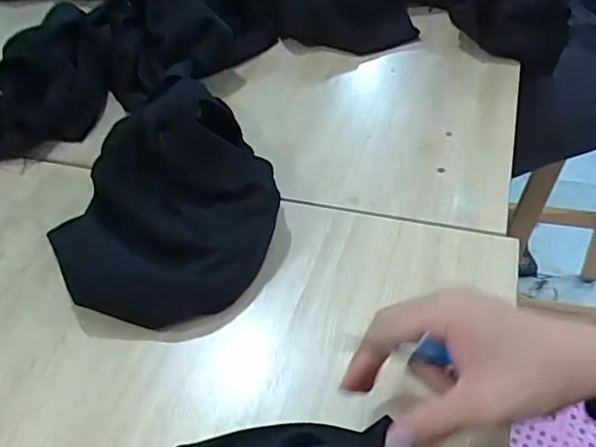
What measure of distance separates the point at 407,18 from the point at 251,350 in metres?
0.62

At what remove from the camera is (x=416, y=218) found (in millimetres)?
549

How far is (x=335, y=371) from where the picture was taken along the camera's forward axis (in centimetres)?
43.7

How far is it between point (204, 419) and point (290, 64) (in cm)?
53.3

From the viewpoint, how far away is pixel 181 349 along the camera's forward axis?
1.513 ft

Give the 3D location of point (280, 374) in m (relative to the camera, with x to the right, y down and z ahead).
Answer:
(-0.014, 0.120, 0.440)

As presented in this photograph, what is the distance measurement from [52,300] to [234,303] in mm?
170

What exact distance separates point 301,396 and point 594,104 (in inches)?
22.34

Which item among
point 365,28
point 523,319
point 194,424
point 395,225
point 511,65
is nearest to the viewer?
point 523,319

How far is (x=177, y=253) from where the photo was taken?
0.49 meters

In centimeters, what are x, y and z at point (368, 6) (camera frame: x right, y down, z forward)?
(10.7, -33.1, 84.3)

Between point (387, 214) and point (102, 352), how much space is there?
11.61 inches

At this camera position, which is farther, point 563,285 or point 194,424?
point 563,285

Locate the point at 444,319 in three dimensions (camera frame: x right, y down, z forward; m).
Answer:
(0.094, 0.062, 0.355)

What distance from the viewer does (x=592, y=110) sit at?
0.73m

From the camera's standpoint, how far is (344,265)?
0.51m

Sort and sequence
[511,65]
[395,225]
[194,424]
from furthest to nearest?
[511,65]
[395,225]
[194,424]

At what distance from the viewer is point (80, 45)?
715 millimetres

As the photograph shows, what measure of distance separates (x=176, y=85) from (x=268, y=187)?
183 millimetres

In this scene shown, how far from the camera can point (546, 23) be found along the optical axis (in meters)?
0.77

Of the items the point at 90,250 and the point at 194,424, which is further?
the point at 90,250

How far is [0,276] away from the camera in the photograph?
0.53 metres

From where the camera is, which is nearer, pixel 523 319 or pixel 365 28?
pixel 523 319
